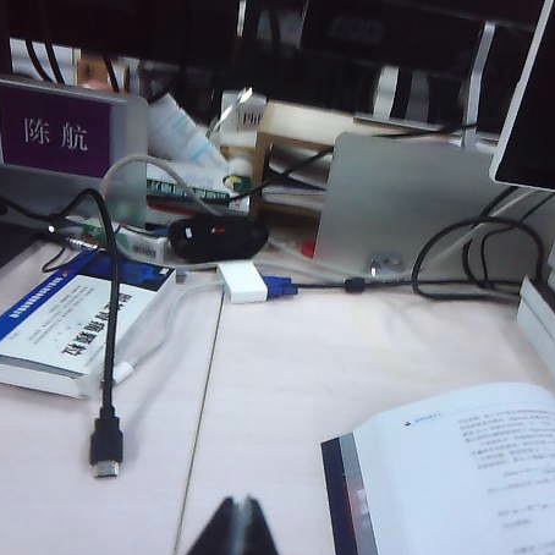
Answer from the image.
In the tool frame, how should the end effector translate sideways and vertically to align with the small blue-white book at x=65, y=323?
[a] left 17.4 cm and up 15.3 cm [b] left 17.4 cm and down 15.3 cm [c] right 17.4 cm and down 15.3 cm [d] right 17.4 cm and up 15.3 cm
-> [b] left 17.4 cm and down 15.3 cm
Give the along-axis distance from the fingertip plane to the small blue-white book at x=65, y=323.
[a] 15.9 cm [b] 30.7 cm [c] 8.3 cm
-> [b] 30.7 cm
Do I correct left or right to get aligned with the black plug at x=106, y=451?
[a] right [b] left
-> [b] left
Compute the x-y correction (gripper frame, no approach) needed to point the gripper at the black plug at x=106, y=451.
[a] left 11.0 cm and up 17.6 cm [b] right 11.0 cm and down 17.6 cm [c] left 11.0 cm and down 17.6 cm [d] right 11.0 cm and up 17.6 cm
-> [c] left 11.0 cm and down 17.6 cm
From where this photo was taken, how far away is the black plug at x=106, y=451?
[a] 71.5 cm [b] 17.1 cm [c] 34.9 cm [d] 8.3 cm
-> [c] 34.9 cm
